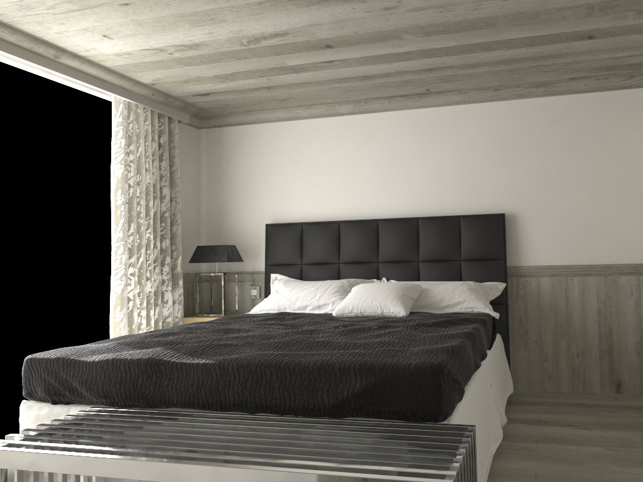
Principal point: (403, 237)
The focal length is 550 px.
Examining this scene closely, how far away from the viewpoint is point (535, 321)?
16.4 feet

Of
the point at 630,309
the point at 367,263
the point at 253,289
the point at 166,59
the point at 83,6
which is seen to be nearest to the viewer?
the point at 83,6

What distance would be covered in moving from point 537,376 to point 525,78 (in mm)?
2674

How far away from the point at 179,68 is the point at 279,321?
2.16m

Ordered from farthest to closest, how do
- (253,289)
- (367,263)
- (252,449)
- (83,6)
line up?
(253,289), (367,263), (83,6), (252,449)

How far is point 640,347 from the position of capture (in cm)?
478

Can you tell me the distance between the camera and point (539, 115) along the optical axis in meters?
5.06

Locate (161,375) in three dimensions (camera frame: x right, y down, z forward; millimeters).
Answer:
(-1155, 662, 2617)

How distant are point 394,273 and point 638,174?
237 cm

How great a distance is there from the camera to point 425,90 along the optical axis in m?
5.10

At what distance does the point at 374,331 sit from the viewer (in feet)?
11.1

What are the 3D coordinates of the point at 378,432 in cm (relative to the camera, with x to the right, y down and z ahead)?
(-10, 76, 213)

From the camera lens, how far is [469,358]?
2862 mm

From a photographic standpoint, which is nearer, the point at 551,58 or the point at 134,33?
the point at 134,33

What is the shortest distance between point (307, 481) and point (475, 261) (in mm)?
3479

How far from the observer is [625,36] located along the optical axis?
3.95 m

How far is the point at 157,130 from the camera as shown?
5.09 metres

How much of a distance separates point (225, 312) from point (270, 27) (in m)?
3.00

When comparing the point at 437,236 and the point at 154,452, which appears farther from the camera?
the point at 437,236

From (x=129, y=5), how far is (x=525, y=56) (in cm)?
278

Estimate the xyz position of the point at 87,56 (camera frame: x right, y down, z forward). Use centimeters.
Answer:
(-234, -134, 406)

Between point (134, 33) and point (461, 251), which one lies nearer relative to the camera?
point (134, 33)

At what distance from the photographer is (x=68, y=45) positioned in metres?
3.86
